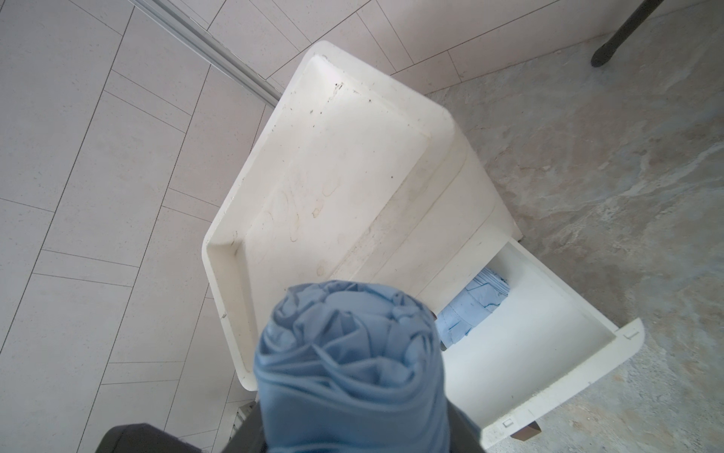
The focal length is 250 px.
<question>Report the depth value at the open drawer at [623, 344]. Answer in centimetres.</question>
<answer>20.4</answer>
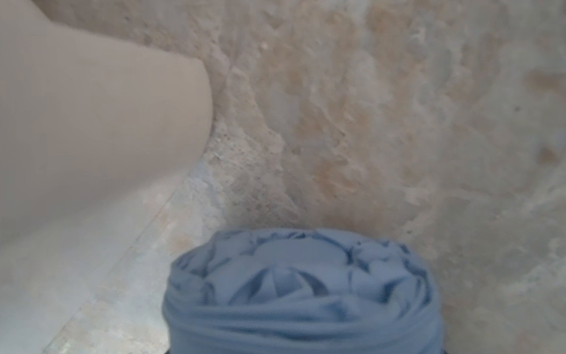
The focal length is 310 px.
<question>Report the depth value at the point at [205, 233]. Answer in centimetres.</question>
<answer>10.1</answer>
